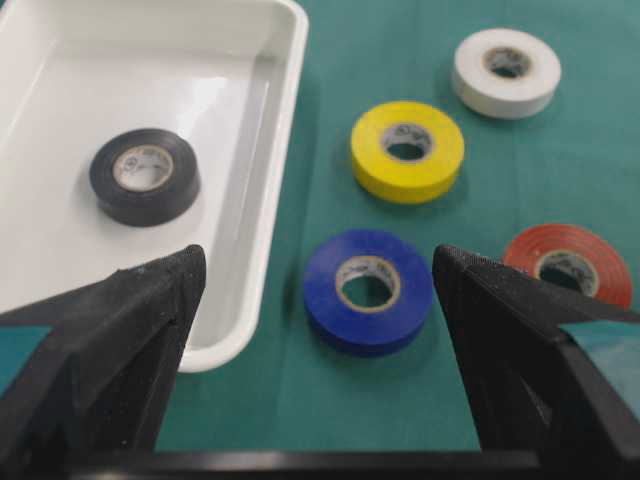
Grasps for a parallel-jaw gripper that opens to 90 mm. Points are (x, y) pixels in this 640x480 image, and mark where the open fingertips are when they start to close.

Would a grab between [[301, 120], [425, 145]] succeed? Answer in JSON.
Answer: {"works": false, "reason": "finger_hits_object"}

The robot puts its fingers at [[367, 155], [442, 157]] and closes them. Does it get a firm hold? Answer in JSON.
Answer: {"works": false, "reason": "too_narrow"}

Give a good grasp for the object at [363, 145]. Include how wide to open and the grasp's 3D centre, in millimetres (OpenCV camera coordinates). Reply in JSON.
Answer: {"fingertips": [[339, 144], [470, 168]], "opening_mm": 90, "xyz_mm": [64, -54, 434]}

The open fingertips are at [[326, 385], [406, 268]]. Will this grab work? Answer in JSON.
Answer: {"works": false, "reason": "finger_hits_object"}

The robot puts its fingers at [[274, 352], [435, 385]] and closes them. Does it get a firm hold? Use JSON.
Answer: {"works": false, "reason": "slips"}

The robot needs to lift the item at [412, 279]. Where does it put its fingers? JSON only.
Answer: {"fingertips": [[290, 282], [442, 309]]}

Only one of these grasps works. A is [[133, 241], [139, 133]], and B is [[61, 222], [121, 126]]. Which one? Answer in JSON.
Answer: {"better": "A", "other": "slips"}

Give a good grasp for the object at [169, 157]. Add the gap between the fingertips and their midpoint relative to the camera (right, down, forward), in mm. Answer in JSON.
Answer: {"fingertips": [[80, 203], [214, 164]], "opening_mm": 89, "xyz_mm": [-106, -34, 417]}

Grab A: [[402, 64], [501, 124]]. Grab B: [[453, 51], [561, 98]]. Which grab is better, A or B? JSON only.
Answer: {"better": "B", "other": "slips"}

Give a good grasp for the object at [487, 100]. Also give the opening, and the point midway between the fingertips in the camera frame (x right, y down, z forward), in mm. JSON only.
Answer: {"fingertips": [[444, 62], [562, 95]], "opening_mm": 90, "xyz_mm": [144, -118, 476]}

